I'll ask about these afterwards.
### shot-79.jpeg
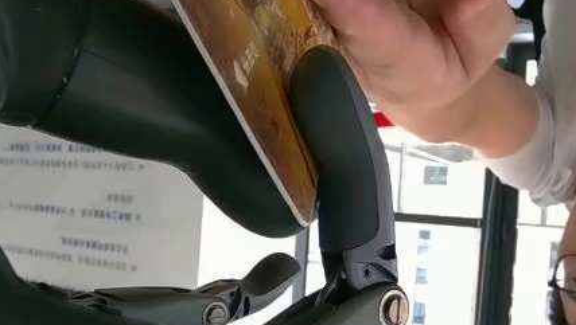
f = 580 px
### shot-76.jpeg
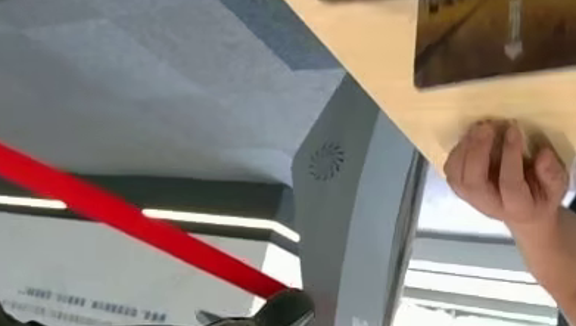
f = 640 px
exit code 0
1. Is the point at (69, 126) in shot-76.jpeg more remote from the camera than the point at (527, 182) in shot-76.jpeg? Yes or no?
yes
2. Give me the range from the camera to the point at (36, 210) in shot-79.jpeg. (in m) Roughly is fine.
3.7 meters
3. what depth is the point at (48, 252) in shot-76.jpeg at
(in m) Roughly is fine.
4.1 meters
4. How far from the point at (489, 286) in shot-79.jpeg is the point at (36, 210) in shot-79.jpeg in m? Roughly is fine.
2.7 meters
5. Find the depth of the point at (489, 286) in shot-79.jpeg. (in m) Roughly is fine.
3.1 meters
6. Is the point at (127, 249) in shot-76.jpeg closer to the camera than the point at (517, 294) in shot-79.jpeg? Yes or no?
no
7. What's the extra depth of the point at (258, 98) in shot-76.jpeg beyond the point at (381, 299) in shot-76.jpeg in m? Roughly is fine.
1.1 meters
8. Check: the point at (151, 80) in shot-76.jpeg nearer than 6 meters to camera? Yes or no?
yes
